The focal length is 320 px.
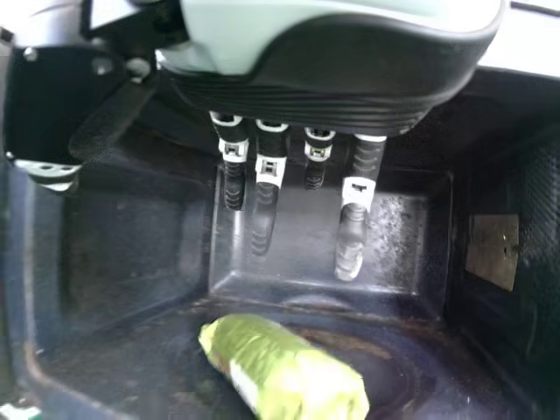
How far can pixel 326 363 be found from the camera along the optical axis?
0.497 ft

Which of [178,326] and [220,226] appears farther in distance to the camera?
[220,226]

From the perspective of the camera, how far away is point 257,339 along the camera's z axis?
0.181 metres

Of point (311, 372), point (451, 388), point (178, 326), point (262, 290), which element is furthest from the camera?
point (262, 290)

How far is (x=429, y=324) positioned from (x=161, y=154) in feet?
1.160

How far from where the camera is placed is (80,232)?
199mm

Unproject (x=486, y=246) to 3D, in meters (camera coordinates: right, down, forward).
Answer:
(0.171, 0.051, 0.249)

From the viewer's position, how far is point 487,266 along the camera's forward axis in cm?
24.1

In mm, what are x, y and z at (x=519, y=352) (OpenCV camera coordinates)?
(148, 107, 158)

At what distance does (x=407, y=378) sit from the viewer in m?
0.218

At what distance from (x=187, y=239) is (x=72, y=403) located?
251 mm

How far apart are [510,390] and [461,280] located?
15.9cm

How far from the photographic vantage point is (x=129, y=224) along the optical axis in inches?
10.40

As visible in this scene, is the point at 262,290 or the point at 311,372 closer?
the point at 311,372

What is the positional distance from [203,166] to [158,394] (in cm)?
27.9

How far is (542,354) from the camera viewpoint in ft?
0.430

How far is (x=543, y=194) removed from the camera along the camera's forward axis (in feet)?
0.520

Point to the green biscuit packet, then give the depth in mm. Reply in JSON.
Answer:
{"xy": [284, 370], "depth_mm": 146}
